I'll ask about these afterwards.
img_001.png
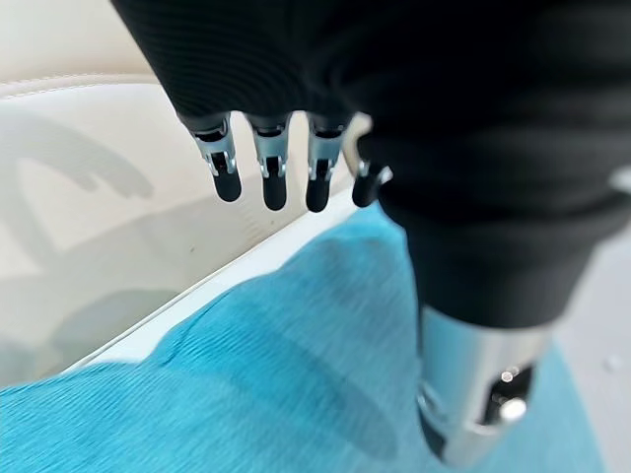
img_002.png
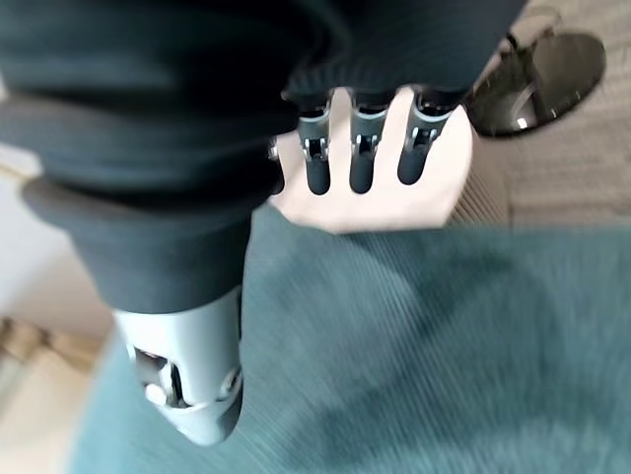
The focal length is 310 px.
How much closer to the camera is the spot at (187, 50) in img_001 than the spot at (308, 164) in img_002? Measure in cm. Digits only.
9.4
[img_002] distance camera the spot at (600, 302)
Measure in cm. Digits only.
12.0
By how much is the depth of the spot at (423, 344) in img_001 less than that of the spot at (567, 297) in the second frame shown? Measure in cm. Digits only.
4.6
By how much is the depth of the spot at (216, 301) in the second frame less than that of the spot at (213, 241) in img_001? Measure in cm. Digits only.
21.0
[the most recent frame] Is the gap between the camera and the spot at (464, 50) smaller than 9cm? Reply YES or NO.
YES.
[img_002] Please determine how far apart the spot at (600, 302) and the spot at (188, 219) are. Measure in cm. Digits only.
15.4
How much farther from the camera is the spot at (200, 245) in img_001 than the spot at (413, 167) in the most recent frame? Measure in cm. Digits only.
10.5
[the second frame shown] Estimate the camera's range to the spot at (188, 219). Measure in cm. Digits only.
5.1
